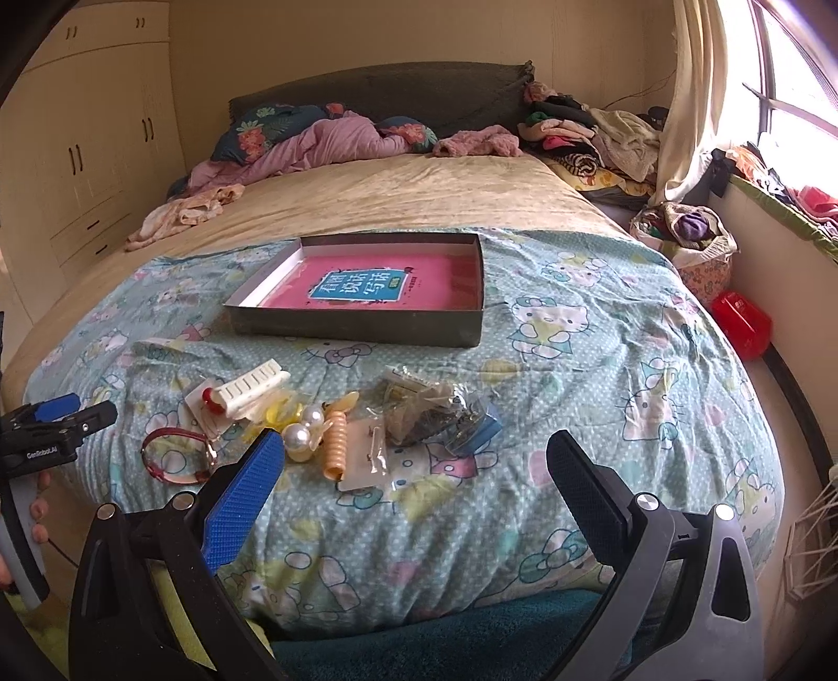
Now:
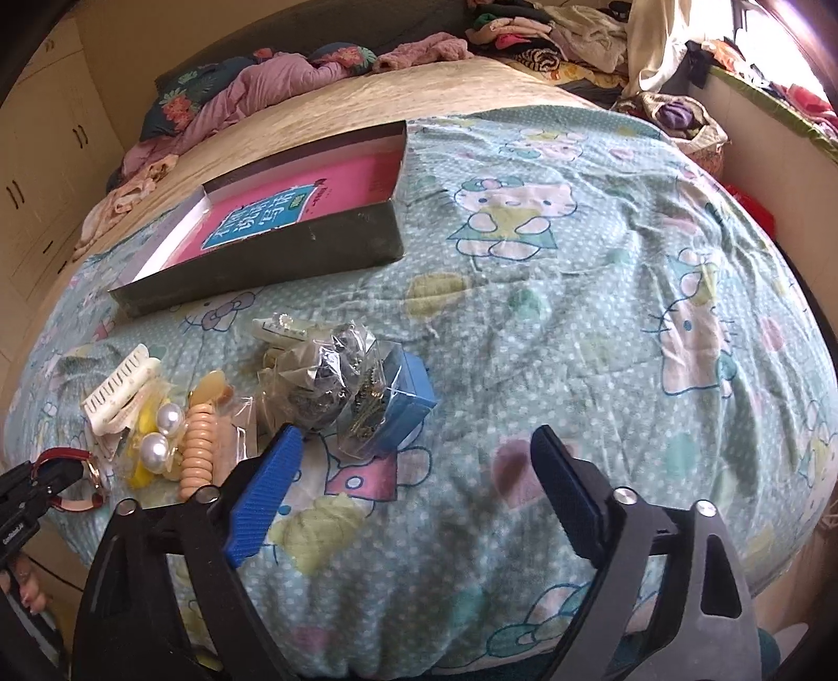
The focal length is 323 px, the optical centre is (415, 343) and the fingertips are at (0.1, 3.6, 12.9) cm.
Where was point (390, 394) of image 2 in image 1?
[484, 417]
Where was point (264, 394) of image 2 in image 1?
[391, 412]
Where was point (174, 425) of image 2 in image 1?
[316, 421]
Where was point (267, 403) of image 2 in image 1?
[401, 416]
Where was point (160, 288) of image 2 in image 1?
[279, 320]
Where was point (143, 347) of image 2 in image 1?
[274, 362]
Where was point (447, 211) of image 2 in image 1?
[506, 319]
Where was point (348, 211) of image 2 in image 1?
[451, 311]
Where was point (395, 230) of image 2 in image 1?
[479, 329]
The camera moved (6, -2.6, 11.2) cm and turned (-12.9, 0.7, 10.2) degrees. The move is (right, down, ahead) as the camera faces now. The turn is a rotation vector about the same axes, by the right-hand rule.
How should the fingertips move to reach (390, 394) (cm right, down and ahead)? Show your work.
Same point in image 1: (484, 417)
Lens distortion: small
With the camera's turn undone = (484, 417) rotated by (12.9, -0.7, -10.2) degrees = (484, 331)
Parallax in x = 484 − 390 = 94 px
Pixels from centre = 484 − 415 = 69 px
Depth = (focal length × move right − pixels from centre × move ahead) / parallax = (323 × 6 − 69 × 11.2) / 94 = (1938 − 772.8) / 94 = 1165.2 / 94 = 12.4 cm
Right of the camera = (x − centre x) × depth / focal length = (390 − 415) × 12.4 / 323 = -1.0 cm
Down from the camera = (y − centre y) × depth / focal length = (394 − 343) × 12.4 / 323 = 2.0 cm
Offset = (right, down, depth) − fingertips = (-1.0, 2.0, 12.4) − (0.1, 3.6, 12.9) = (-1.1, -1.6, -0.5) cm
If I closed now, would that point be between the fingertips? maybe
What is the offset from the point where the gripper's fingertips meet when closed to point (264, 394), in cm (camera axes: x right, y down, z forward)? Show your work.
Same point in image 1: (391, 412)
Lens distortion: too large to triangulate
Depth by eye ≈ 13.7 cm
Right of the camera ≈ -7.1 cm
Down from the camera ≈ 2.4 cm
Offset = (right, down, depth) − fingertips = (-7.1, 2.4, 13.7) − (0.1, 3.6, 12.9) = (-7.2, -1.2, 0.8) cm
If I closed now, would that point be between the fingertips? no
